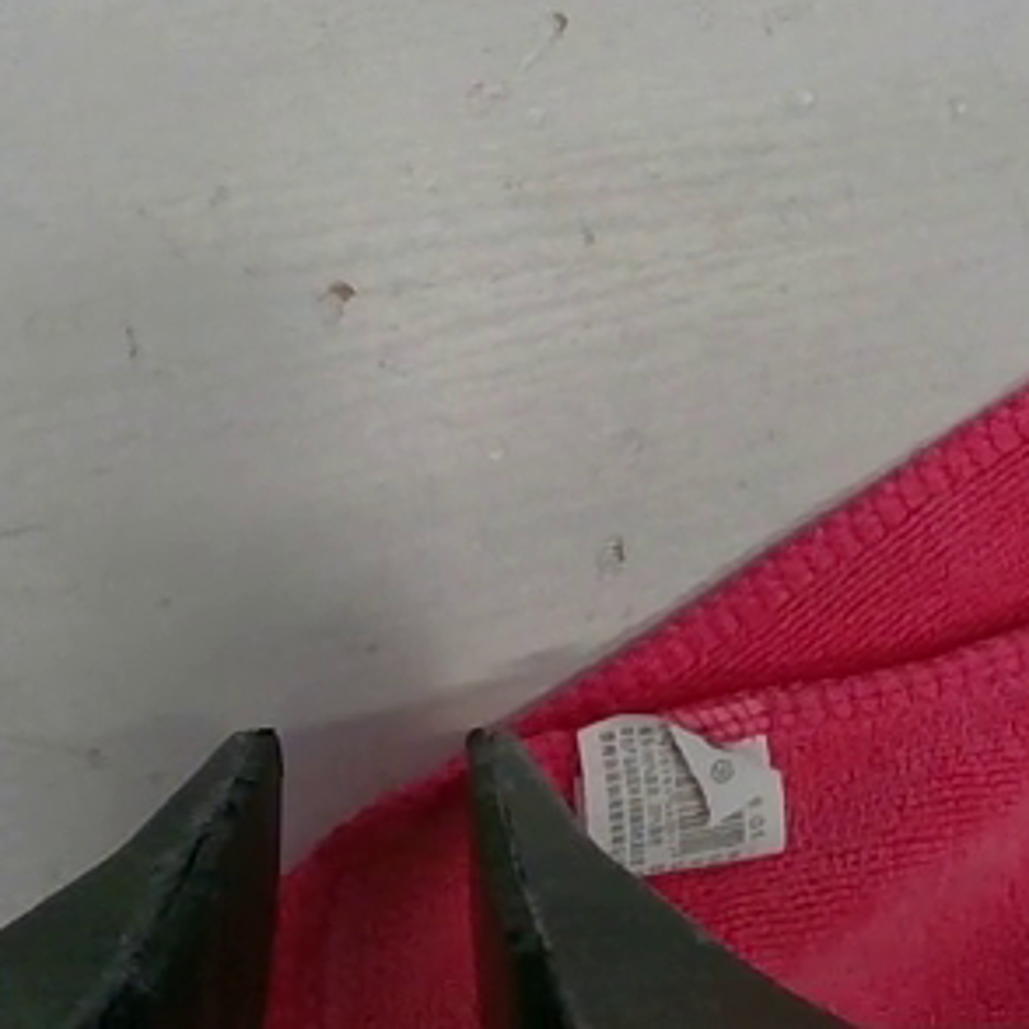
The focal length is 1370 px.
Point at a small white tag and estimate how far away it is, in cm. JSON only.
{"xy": [677, 799], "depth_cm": 16.1}
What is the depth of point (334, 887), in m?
0.16
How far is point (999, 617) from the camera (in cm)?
17.5
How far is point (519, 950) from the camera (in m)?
0.09
